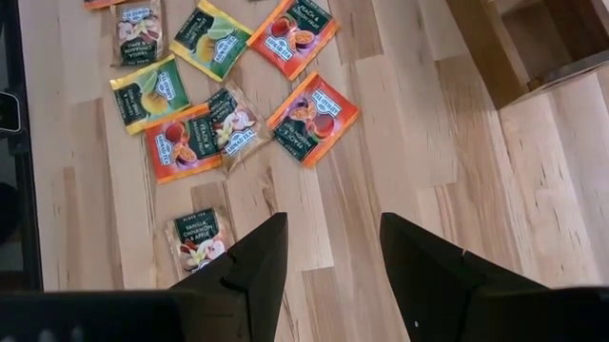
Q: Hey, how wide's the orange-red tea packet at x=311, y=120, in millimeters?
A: approximately 76 mm
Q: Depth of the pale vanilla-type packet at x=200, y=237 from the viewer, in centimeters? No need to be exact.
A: approximately 31 cm
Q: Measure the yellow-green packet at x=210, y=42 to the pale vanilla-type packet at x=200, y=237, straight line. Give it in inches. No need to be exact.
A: approximately 8 in
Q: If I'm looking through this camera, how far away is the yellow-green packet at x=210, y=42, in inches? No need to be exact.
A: approximately 13 in
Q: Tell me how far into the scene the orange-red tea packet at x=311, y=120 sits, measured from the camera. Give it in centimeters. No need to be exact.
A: approximately 30 cm
